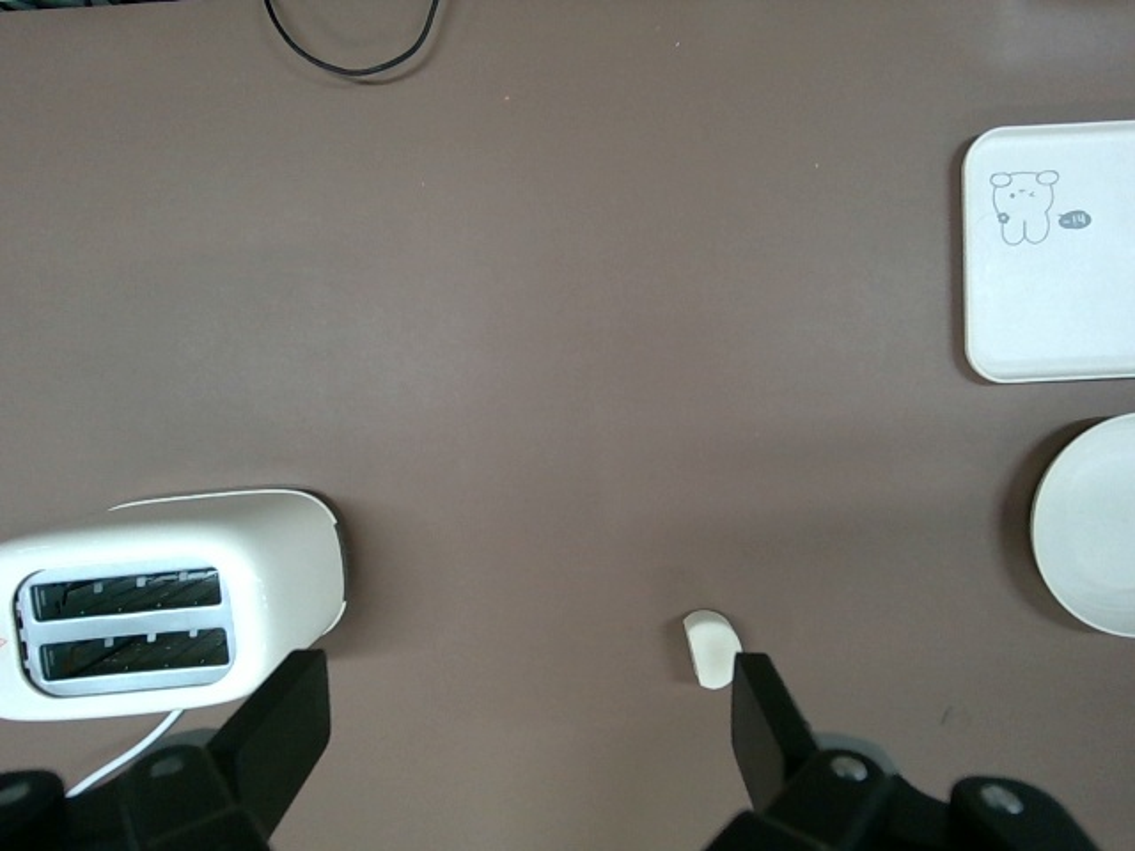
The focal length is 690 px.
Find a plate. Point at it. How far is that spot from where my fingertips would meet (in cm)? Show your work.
Where the fingertips would meet: at (529, 692), depth ~ 16.4 cm
Plate: at (1086, 495), depth ~ 61.0 cm
Ahead = object depth - fingertip depth = 61.0 - 16.4 = 44.6 cm
Right of the fingertips ~ 47.0 cm
Down from the fingertips ~ -0.6 cm
Total distance = sqrt(ahead**2 + right**2 + down**2) = sqrt(44.6**2 + 47.0**2 + (-0.6)**2) = 64.8 cm
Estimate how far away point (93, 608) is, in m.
0.490
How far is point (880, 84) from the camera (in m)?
0.596
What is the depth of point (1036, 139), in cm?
59.2
